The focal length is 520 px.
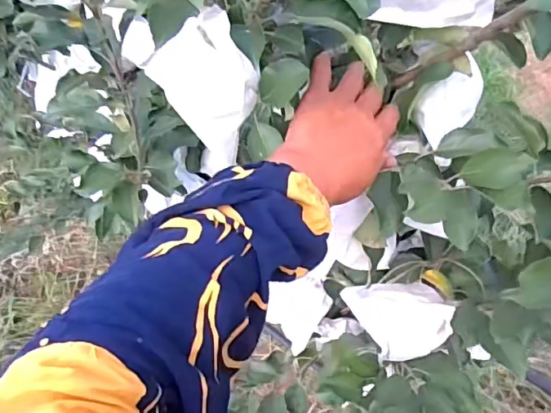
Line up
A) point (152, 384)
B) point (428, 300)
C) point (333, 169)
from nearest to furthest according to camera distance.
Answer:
point (152, 384) < point (333, 169) < point (428, 300)

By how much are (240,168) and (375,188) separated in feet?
0.52

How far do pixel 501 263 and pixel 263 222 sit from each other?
53.0cm

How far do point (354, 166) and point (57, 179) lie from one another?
963mm

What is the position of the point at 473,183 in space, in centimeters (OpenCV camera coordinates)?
(17.0, -2.0, 43.8)

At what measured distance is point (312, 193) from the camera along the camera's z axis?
0.35m

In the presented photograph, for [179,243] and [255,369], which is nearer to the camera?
[179,243]

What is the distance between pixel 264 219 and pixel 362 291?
0.37m

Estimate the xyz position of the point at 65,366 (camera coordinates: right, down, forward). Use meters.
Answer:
(-0.096, 0.074, 0.240)

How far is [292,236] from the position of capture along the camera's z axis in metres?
0.34

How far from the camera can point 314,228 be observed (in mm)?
353

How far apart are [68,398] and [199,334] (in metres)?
0.08

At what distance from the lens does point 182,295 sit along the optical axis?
11.24 inches

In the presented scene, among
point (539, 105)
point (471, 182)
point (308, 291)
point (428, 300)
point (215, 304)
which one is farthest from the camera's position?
point (539, 105)

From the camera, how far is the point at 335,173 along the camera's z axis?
1.275 ft

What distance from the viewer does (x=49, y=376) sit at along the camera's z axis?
9.23 inches

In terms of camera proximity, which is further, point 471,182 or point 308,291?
point 308,291

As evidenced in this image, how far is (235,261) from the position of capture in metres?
0.31

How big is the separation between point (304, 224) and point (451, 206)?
15.8 centimetres

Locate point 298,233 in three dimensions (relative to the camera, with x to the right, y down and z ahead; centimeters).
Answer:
(1.5, 1.8, 34.4)

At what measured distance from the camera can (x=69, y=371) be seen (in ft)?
0.79

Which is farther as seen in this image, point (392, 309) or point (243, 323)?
point (392, 309)

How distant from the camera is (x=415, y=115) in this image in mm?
517
